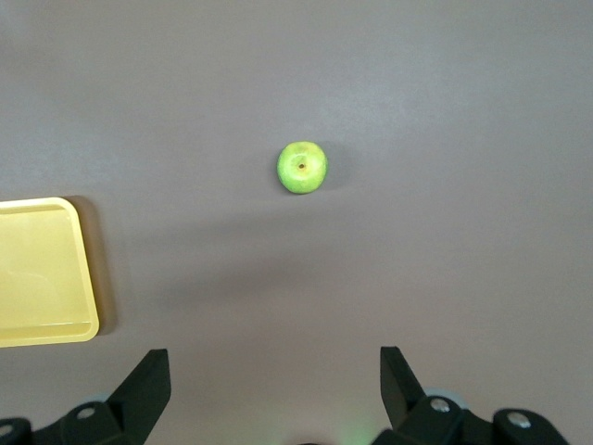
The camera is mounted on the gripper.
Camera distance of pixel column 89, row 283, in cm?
61.5
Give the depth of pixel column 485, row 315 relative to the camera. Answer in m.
0.631
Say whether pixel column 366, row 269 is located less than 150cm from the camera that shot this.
yes
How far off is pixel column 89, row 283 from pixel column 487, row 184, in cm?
69.6
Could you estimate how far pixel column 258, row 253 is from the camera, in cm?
63.0
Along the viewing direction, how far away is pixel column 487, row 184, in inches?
23.2
